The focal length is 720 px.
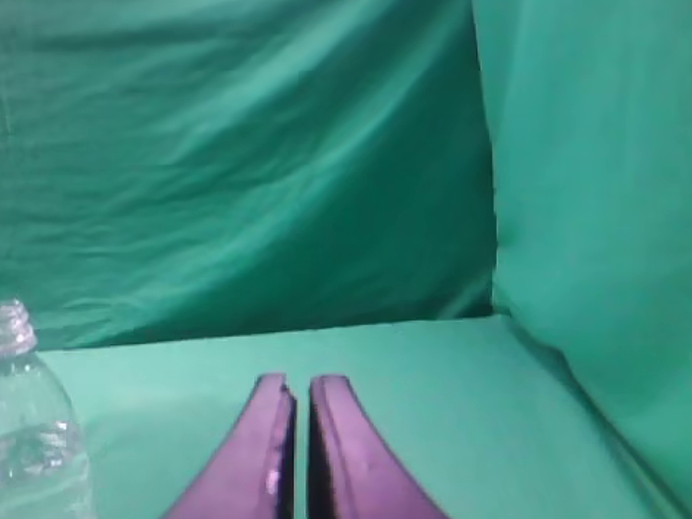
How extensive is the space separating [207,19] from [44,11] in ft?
0.52

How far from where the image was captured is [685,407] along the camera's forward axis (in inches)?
16.56

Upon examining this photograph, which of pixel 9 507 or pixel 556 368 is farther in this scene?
pixel 556 368

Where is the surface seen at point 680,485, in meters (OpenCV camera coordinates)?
(0.190, 0.128, 0.437)

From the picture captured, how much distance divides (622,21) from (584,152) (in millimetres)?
97

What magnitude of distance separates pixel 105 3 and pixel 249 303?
0.34 metres

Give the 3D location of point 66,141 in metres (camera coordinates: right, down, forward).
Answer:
(-0.286, -0.120, 0.718)

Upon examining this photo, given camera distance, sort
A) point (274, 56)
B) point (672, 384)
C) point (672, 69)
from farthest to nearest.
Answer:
point (274, 56) → point (672, 384) → point (672, 69)

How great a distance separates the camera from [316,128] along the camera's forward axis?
0.72m

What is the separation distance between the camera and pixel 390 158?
28.76 inches

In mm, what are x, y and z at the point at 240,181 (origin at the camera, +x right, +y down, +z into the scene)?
(-109, -80, 736)

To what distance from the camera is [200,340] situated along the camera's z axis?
74.2 cm

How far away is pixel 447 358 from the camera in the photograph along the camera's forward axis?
0.65m

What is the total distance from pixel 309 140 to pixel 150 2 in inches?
8.12

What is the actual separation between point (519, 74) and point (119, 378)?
44.7 centimetres

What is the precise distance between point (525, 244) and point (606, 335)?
0.513 feet

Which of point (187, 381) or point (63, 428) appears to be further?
point (187, 381)

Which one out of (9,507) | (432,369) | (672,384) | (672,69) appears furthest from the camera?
(432,369)

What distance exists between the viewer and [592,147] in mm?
486

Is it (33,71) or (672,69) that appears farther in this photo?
(33,71)

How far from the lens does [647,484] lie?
1.539ft

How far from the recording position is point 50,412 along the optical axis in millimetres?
339

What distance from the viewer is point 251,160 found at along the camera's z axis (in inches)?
28.80
